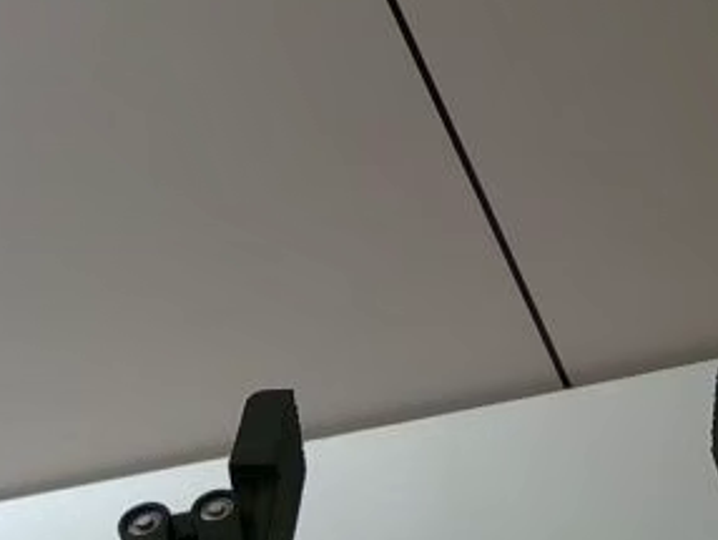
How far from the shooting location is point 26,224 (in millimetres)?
602

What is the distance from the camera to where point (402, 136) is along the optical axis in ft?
1.644

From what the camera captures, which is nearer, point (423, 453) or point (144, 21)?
point (144, 21)

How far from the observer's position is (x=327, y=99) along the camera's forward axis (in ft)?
1.640

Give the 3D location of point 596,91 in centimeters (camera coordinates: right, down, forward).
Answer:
(11.3, -8.5, 45.7)

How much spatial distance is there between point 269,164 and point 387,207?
0.067 metres

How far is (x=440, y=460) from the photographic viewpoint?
0.558 metres

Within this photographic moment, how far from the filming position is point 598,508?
475mm

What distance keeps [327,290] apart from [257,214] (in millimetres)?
59

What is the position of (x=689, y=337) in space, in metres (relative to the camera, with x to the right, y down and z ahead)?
(0.178, 0.037, 0.525)

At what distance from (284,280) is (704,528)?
10.32 inches

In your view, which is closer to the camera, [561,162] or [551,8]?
[551,8]

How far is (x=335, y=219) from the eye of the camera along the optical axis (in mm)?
542

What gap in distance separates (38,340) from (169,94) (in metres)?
0.213

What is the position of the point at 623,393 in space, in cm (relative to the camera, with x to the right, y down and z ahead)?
(14.3, 6.6, 53.1)

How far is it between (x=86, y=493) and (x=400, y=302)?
10.75 inches

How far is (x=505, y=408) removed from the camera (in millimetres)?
567

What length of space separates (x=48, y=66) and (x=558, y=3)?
272 millimetres

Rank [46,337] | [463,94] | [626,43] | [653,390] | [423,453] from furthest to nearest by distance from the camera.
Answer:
[46,337] → [423,453] → [653,390] → [463,94] → [626,43]

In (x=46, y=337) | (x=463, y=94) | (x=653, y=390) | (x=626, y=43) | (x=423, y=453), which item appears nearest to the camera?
(x=626, y=43)

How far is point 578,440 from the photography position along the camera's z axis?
20.43 inches

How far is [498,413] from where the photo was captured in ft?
1.857

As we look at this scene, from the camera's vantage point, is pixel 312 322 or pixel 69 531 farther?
pixel 69 531
